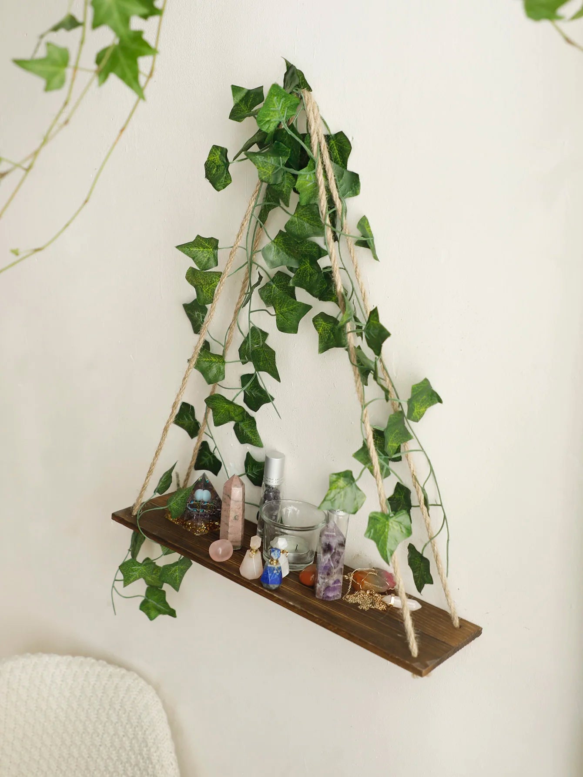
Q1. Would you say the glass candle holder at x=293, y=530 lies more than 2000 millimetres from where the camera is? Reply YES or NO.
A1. NO

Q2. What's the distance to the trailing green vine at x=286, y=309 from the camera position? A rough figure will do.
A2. Around 990 millimetres

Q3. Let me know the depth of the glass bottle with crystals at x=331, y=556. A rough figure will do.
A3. Around 959 millimetres

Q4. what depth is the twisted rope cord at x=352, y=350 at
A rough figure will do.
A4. Around 937 millimetres

